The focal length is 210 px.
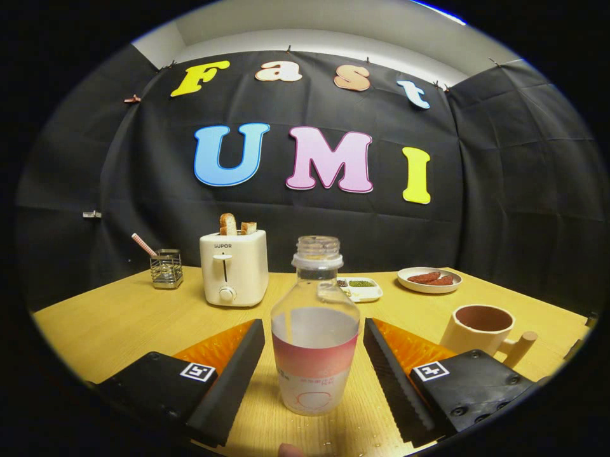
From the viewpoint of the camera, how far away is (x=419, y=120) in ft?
2.755

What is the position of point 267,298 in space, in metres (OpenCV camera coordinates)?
(-0.085, 0.178, 0.435)

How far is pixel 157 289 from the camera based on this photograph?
418 millimetres

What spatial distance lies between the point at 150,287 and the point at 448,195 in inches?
49.94

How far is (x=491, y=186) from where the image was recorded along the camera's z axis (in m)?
0.730

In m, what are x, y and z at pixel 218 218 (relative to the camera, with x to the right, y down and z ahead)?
(-0.312, -0.045, 0.705)

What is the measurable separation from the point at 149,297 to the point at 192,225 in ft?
1.261

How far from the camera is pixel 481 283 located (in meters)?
0.448

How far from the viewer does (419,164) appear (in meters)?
0.830

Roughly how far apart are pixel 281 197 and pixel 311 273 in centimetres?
63.5

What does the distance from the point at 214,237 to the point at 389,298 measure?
40.7 cm

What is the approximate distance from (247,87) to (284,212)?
0.699m

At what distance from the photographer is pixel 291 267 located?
74.1 centimetres

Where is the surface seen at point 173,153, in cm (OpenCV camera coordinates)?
(-53.6, -35.2, 67.0)

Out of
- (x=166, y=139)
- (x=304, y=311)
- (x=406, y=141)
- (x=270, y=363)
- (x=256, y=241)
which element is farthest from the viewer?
(x=406, y=141)

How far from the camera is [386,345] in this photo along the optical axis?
9.3cm

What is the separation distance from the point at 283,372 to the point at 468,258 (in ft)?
3.696

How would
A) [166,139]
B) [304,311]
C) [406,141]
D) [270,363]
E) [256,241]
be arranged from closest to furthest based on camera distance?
1. [304,311]
2. [270,363]
3. [256,241]
4. [166,139]
5. [406,141]

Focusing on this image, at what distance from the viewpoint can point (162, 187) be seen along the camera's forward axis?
665 mm

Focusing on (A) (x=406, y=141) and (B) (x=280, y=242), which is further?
(A) (x=406, y=141)

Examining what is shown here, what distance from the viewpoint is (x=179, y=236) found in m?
0.680

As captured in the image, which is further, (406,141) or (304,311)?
(406,141)

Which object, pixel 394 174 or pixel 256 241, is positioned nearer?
pixel 256 241
